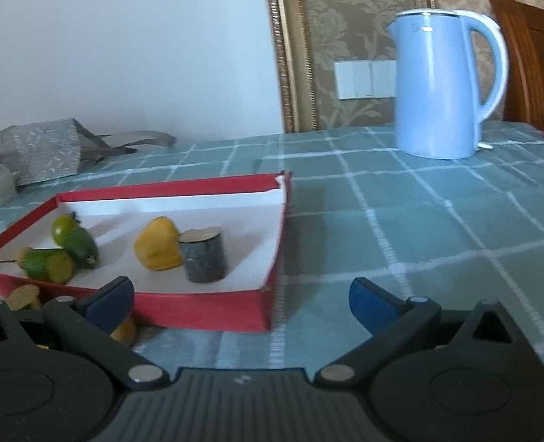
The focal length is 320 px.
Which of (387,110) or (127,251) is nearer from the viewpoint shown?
(127,251)

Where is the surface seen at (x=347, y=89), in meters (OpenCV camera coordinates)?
(0.180, -0.303, 0.708)

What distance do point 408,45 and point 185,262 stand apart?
454 millimetres

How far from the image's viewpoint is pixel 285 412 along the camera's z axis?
49mm

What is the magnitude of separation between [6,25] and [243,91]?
0.851m

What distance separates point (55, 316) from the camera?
7.0 centimetres

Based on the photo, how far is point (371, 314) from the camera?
110mm

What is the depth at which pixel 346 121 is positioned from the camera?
742 millimetres

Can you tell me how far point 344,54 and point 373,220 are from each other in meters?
0.527

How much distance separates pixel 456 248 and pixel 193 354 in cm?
22.3

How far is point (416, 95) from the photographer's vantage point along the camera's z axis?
17.70 inches

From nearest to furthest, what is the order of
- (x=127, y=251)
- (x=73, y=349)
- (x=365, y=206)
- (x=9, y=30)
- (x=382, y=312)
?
(x=73, y=349) → (x=382, y=312) → (x=127, y=251) → (x=365, y=206) → (x=9, y=30)

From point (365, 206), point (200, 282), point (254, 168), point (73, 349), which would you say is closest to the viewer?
point (73, 349)

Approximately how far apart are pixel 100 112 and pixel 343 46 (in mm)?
674

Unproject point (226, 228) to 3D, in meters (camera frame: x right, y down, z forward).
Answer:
(-0.045, 0.007, 0.319)

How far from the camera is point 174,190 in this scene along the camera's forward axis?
1.205 ft

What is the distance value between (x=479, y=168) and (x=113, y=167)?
65.1 cm

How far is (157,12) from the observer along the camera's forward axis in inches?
27.11

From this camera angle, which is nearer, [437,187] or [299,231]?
[299,231]

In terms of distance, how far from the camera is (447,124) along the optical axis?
43.4cm

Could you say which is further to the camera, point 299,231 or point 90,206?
point 90,206

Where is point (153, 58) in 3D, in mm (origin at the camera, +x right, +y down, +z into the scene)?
(-307, -427, 743)

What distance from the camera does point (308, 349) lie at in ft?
0.600
